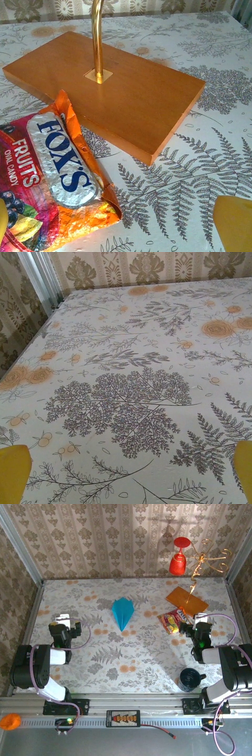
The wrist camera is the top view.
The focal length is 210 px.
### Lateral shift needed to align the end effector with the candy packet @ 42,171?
4.8 centimeters to the left

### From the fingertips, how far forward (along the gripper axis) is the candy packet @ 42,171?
roughly 5.3 centimeters

